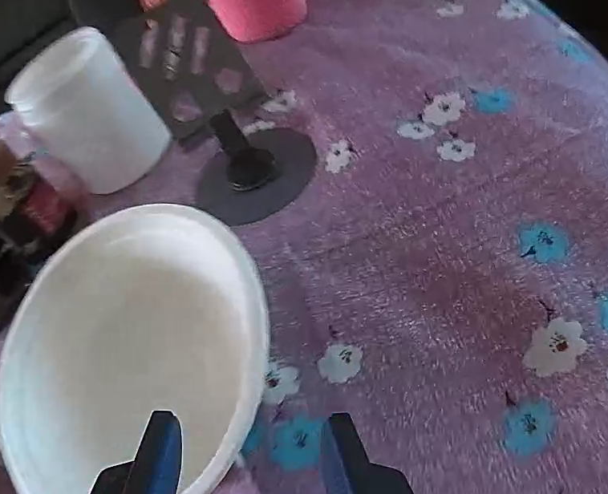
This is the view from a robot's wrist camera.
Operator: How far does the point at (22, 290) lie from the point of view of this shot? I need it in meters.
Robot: ~0.323 meters
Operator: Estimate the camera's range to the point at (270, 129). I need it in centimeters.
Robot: ~33.4 centimeters
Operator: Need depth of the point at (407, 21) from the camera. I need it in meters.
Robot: ~0.352 meters
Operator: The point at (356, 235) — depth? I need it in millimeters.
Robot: ~256 millimeters
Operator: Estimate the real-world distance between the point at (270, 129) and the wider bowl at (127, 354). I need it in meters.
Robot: ~0.181 meters
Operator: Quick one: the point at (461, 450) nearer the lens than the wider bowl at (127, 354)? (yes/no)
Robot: yes
